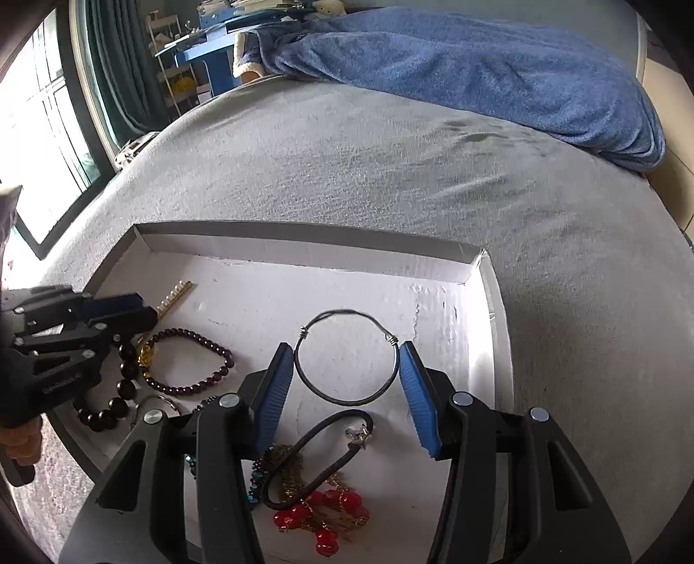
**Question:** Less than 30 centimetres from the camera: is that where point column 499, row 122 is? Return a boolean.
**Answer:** False

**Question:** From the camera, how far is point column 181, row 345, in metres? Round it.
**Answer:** About 0.15 metres.

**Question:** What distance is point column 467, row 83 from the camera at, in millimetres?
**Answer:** About 479 millimetres.

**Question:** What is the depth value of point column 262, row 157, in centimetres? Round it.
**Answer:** About 31 centimetres.

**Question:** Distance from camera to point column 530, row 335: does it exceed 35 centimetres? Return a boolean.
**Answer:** False

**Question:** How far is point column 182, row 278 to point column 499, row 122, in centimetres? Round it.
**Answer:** About 64 centimetres.

